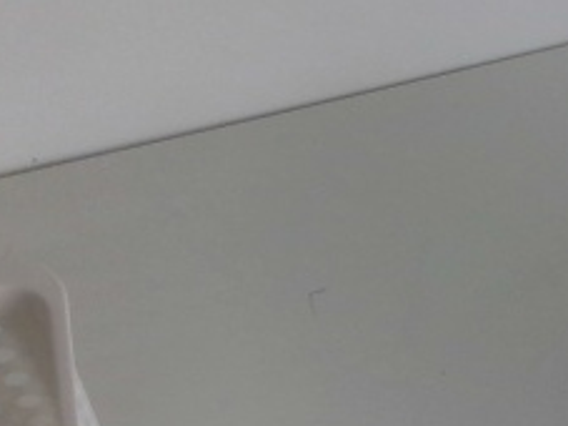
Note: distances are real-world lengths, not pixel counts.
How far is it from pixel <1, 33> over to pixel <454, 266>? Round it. Close to 9 inches.
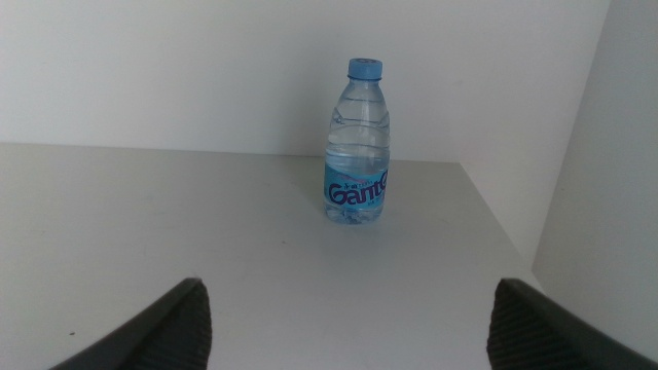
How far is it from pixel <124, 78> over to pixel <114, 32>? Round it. Close to 2 inches.
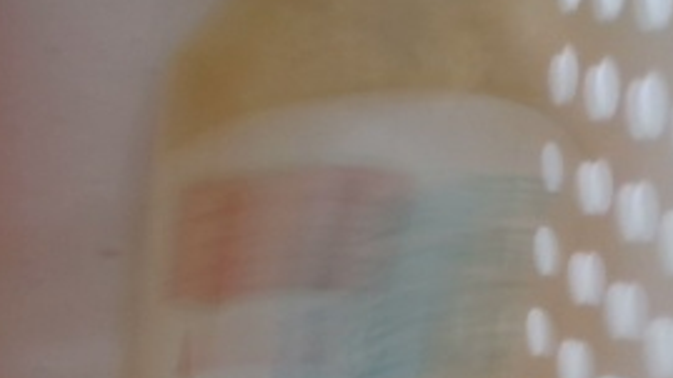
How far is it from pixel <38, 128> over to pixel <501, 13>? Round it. Close to 3 inches.
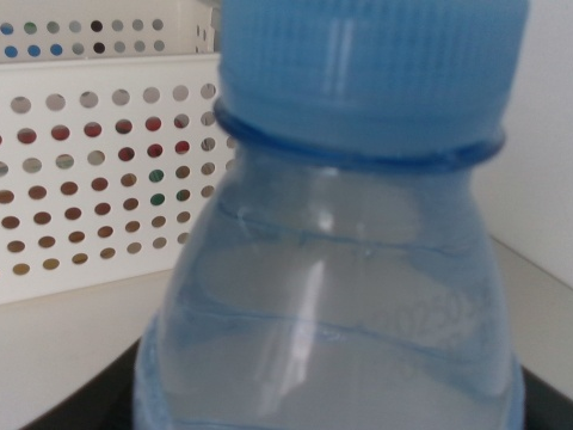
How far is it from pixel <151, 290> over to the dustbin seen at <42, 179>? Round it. Close to 4 inches.
